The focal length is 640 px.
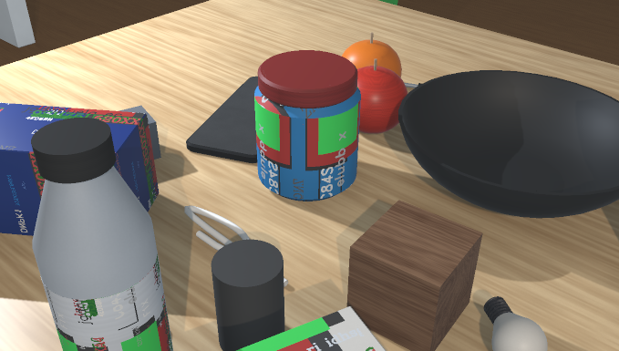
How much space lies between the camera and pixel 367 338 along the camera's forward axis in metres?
0.285

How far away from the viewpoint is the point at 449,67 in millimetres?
710

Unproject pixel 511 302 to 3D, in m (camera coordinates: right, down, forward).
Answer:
(0.129, 0.081, 0.407)

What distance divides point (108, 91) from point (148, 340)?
1.336 feet

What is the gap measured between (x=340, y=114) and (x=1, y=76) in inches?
16.33

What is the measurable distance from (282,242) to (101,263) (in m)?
0.201

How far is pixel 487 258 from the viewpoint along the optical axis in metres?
0.442

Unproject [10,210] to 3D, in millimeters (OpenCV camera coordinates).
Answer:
(-206, 24, 449)

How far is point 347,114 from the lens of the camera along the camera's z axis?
463 millimetres

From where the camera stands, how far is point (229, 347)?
1.199 ft

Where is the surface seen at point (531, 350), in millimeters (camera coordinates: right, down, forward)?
(119, 94, 344)

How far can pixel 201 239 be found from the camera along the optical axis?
0.455 m

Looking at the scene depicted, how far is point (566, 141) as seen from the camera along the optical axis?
548 mm

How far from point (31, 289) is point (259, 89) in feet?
0.665

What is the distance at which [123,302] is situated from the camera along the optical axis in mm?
281

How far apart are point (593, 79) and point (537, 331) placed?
429 mm

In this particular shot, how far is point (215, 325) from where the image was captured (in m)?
0.391
